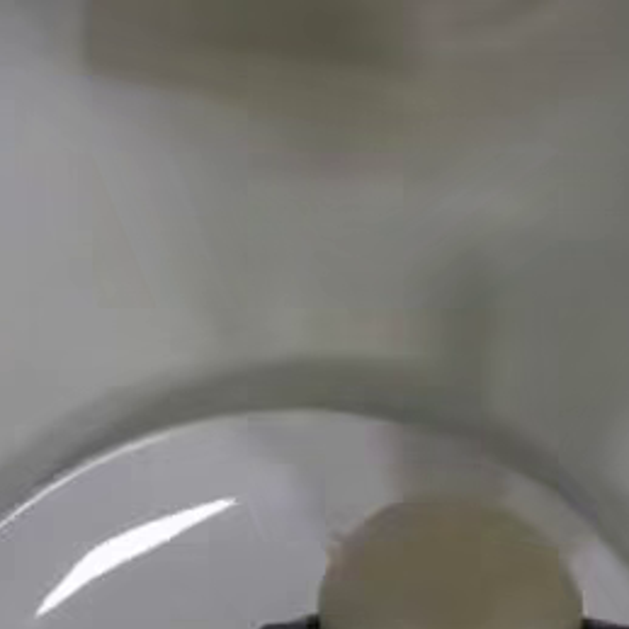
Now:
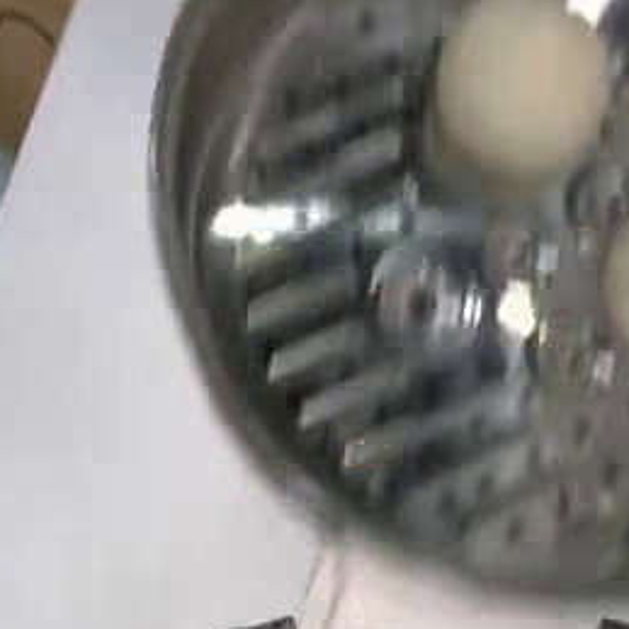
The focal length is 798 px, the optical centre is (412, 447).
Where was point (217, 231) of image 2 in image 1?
out of view
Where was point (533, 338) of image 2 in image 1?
out of view
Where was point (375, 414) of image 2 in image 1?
out of view
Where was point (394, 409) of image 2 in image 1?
out of view
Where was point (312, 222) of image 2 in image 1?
out of view
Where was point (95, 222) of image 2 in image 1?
out of view
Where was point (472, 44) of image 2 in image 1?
out of view
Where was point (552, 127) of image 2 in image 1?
out of view
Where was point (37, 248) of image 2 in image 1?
out of view
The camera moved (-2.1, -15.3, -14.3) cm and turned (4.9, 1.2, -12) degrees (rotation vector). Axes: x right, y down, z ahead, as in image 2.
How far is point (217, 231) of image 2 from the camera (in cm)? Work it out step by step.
In image 1: out of view, so can't triangulate
Depth ≈ 32.8 cm
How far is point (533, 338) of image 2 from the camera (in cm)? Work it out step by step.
In image 1: out of view, so can't triangulate
Depth ≈ 35.1 cm
